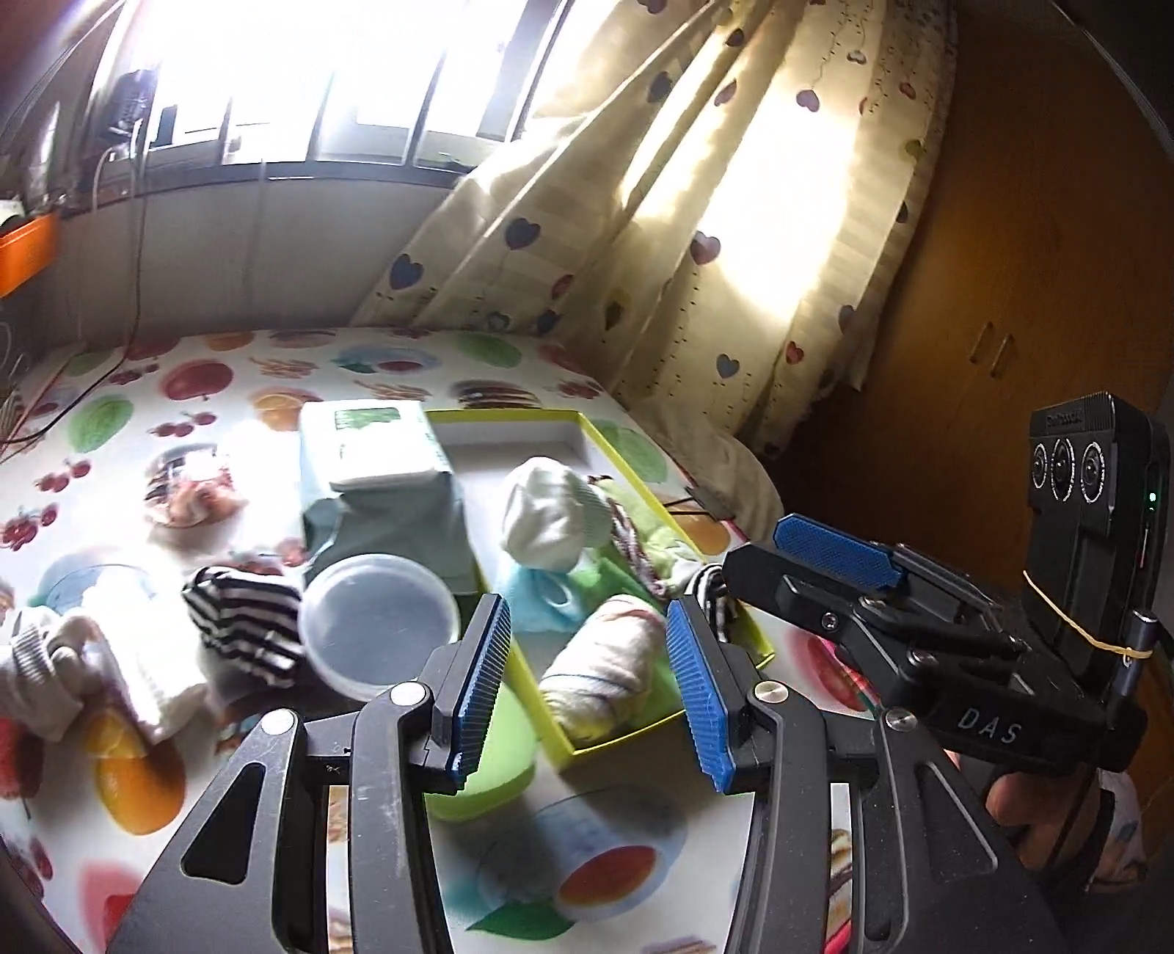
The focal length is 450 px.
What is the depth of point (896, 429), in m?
0.813
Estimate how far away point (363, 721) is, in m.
0.067
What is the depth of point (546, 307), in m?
0.632
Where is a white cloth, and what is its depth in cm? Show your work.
Position in the image: (556, 514)
Edges: (553, 571), (560, 463)
Span in pixels = √((560 − 553)² + (571 − 463)²) = 108 px
Physical span ≈ 6.3 cm
Distance from the camera = focal length × physical span ÷ span in pixels = 450 × 6.3 ÷ 108 = 26.2 cm
